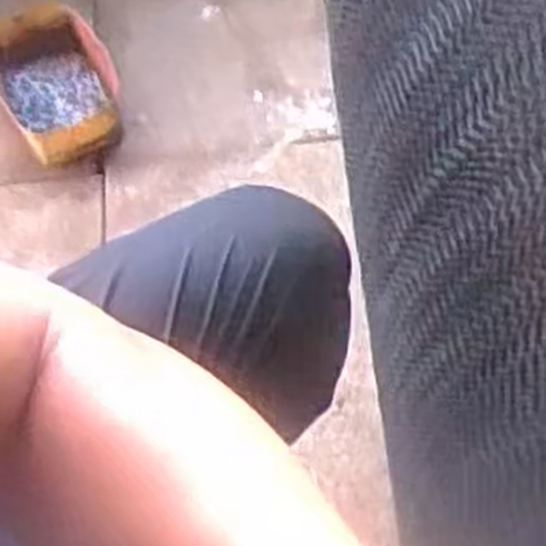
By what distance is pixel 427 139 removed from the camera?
0.535m

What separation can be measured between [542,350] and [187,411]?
148 mm

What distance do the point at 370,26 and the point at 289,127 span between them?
0.562 m

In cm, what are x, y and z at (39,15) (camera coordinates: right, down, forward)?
(-26.7, -29.4, 121.4)

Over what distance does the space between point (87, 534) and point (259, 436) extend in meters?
0.066

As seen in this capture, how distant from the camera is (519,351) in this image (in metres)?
0.447

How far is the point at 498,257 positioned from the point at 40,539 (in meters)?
0.220

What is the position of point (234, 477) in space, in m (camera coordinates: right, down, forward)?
(-0.013, 0.070, 0.375)

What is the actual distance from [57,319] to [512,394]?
18.8 cm

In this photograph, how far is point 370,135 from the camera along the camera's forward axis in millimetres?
611

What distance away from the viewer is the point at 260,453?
38.2 cm

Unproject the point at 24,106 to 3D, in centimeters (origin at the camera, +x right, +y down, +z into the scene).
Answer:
(-27.5, -18.5, 118.6)

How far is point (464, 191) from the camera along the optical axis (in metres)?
0.498

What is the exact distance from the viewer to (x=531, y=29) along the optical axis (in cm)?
47.4

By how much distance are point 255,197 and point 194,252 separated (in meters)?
0.055

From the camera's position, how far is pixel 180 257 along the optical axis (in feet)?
2.357

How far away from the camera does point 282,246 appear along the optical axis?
28.36 inches

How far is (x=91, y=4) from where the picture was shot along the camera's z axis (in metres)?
1.298
